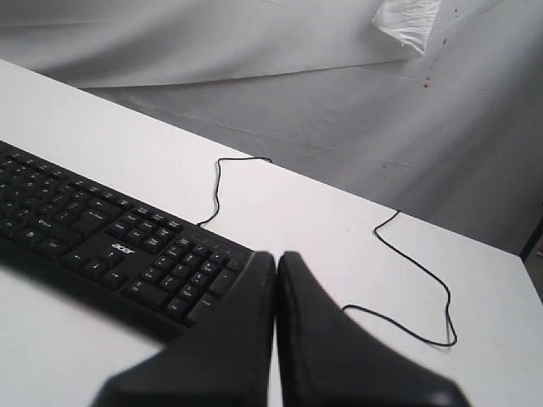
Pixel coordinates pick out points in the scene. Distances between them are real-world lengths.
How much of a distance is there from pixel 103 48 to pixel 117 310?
3.767ft

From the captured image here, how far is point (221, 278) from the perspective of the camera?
0.39m

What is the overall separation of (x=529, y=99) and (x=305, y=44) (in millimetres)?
612

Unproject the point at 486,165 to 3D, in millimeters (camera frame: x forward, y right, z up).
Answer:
(1200, 614, 59)

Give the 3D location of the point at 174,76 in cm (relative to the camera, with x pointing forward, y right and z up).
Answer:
(130.9, -30.1, 34.3)

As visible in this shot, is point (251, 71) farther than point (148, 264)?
Yes

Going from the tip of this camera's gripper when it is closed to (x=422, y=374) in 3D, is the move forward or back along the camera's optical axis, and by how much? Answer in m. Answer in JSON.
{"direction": "back", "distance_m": 0.061}

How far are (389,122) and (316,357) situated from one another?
1.23 m

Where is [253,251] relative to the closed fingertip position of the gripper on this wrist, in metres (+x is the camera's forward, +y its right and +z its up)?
(0.325, -0.020, -0.035)

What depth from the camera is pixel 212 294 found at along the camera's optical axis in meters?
0.37

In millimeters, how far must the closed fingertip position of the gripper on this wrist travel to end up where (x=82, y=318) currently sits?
271

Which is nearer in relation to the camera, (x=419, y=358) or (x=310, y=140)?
(x=419, y=358)

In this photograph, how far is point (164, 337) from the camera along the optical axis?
1.095 ft

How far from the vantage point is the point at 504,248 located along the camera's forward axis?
1277 mm

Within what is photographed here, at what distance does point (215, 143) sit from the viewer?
0.74 m

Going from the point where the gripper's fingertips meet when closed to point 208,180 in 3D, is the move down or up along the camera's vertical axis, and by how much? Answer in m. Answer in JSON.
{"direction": "up", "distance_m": 0.043}

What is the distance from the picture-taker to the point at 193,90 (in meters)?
1.32

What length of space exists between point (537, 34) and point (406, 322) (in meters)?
0.97

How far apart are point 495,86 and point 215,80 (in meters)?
0.79

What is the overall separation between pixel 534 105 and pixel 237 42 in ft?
2.71

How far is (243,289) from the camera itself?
91 mm

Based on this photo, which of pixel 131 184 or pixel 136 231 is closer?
pixel 136 231

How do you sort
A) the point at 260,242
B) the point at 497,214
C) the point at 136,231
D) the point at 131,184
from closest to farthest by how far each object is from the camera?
1. the point at 136,231
2. the point at 260,242
3. the point at 131,184
4. the point at 497,214

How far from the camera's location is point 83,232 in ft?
1.30

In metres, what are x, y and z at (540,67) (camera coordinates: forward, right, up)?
(1.083, 0.691, 0.306)

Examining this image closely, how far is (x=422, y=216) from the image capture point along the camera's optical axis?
1303 millimetres

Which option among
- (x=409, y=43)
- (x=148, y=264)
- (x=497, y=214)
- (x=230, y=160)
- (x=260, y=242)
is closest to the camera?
(x=148, y=264)
